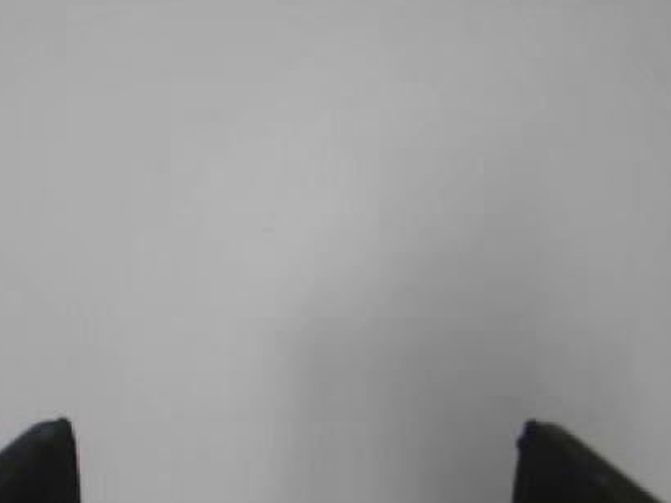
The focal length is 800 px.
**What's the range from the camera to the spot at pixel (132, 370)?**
Approximately 371 millimeters

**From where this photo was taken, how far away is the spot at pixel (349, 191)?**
Approximately 368 millimeters

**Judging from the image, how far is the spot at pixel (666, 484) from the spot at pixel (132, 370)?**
Approximately 241 millimeters

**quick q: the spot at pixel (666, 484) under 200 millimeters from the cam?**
No

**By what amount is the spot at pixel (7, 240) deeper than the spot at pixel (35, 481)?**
Approximately 279 millimeters

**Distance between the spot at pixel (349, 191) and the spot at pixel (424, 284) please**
Approximately 54 millimeters

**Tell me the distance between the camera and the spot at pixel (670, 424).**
Approximately 354 millimeters

